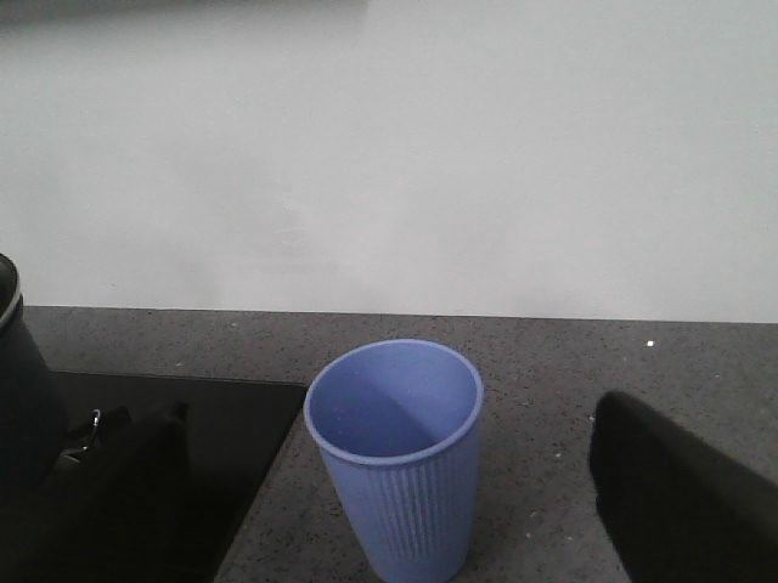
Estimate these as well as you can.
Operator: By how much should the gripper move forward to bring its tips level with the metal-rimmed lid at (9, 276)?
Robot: about 20.7 cm
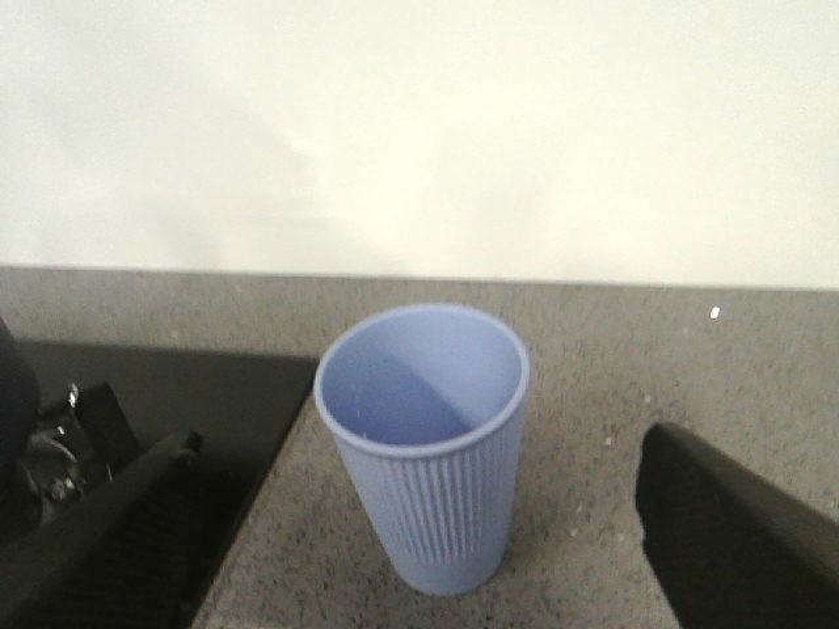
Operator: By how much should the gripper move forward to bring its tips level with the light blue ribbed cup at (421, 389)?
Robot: about 16.3 cm
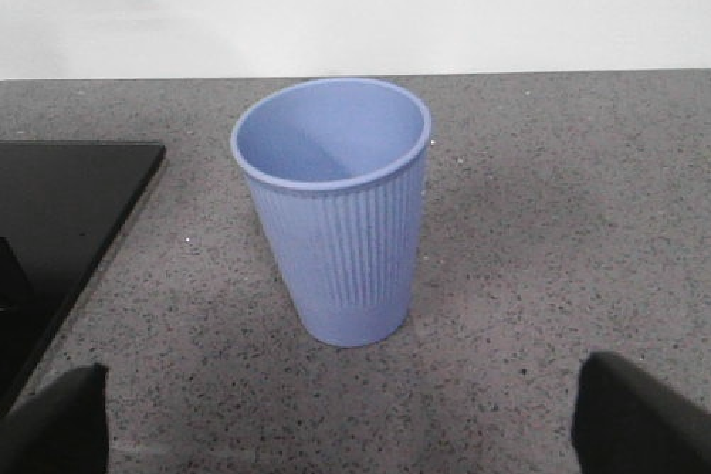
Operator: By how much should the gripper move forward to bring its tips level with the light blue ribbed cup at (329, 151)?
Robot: about 21.7 cm
